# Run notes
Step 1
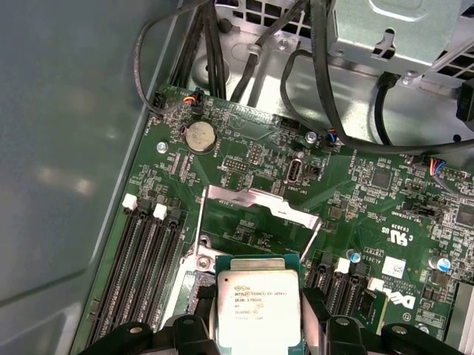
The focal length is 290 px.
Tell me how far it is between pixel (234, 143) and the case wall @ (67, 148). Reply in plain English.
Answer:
101 millimetres or so.
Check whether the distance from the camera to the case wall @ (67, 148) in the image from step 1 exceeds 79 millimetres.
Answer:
Yes.
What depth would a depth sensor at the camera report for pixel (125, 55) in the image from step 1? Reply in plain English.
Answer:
That's 158 millimetres.
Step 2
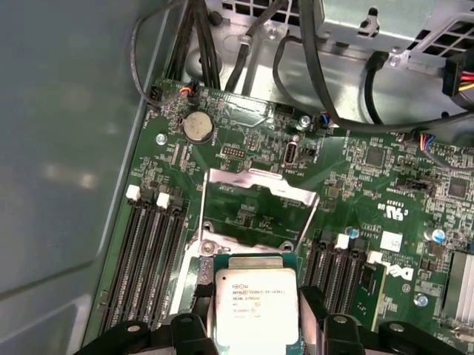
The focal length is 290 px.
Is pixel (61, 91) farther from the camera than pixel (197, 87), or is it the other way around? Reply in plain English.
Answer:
Pixel (197, 87), by depth.
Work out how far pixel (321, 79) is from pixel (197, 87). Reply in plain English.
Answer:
Roughly 83 millimetres in a straight line.
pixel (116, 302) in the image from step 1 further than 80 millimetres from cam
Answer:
Yes.
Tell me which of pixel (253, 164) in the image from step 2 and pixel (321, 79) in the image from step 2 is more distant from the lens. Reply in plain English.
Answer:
I think pixel (253, 164) in the image from step 2.
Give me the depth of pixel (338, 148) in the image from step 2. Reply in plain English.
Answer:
201 millimetres, roughly.
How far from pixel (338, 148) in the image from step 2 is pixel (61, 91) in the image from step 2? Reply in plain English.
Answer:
Estimated: 165 millimetres.
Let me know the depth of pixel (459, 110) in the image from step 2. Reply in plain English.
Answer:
Pixel (459, 110) in the image from step 2 sits about 212 millimetres away.
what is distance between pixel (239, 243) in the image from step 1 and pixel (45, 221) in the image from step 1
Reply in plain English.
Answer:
approx 109 millimetres
